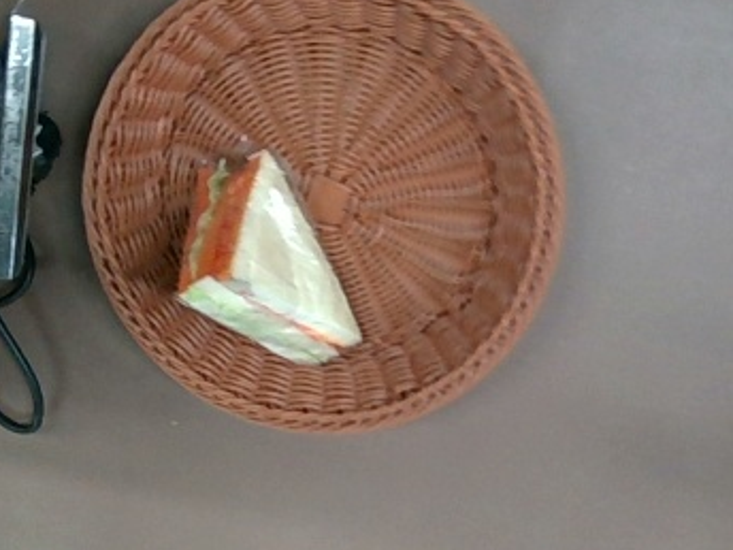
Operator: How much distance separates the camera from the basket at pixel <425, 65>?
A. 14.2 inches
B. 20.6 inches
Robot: B
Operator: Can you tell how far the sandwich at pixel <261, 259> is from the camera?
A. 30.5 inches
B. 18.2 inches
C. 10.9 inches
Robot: B
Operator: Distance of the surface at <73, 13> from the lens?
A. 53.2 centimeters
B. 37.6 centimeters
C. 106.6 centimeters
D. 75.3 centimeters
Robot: A
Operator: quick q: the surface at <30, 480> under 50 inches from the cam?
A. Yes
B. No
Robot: A
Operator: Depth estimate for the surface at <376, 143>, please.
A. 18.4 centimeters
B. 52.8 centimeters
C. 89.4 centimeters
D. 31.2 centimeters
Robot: B
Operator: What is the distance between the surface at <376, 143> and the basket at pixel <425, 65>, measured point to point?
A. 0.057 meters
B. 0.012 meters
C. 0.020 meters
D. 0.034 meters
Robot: A
